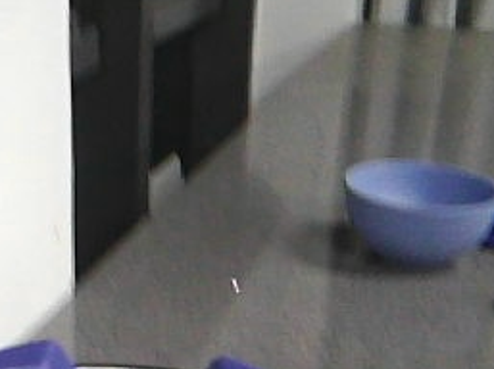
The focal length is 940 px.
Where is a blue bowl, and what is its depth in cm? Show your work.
Location: (421, 212)
Endpoints: (346, 198), (491, 227)
Span in pixels = √((491 - 346)² + (227 - 198)²) = 148 px
Physical span ≈ 13.4 cm
Depth = focal length · physical span / span in pixels = 940 · 13.4 / 148 = 85.1 cm
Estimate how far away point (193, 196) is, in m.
1.125
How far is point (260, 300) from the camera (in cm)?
85.3
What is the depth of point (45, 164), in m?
0.778
